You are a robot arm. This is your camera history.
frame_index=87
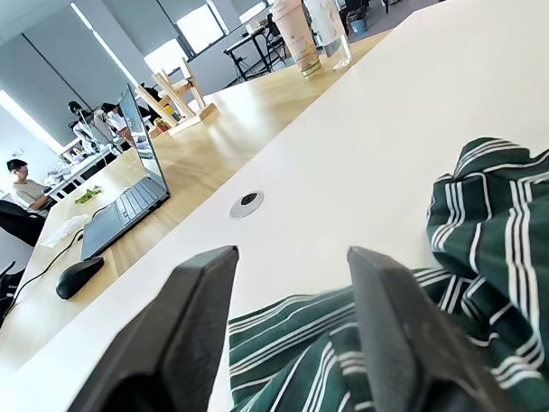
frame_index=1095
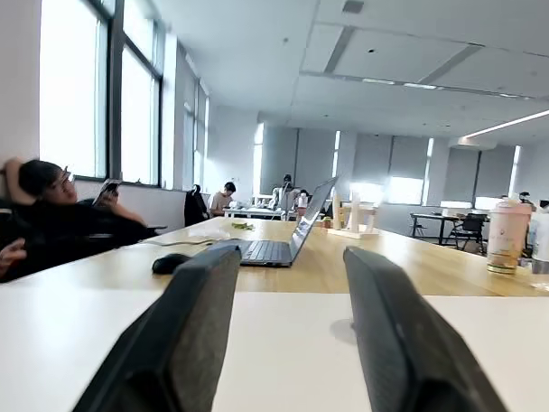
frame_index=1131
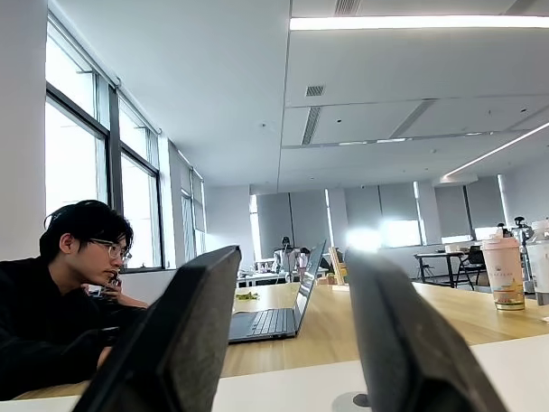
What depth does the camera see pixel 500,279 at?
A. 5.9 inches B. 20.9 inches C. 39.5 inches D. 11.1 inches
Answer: B
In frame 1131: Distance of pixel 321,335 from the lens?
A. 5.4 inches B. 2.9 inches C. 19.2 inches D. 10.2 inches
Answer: C
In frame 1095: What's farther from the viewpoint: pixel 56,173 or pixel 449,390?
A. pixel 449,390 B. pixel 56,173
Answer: B
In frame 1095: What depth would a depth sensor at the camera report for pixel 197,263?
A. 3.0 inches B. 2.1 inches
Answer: A
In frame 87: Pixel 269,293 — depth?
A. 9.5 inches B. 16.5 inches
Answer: A
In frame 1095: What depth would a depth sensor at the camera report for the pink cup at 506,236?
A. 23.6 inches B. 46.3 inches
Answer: A
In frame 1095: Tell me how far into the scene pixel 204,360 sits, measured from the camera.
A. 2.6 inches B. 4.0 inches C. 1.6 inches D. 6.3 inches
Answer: A
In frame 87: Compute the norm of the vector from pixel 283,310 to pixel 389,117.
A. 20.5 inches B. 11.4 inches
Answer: B
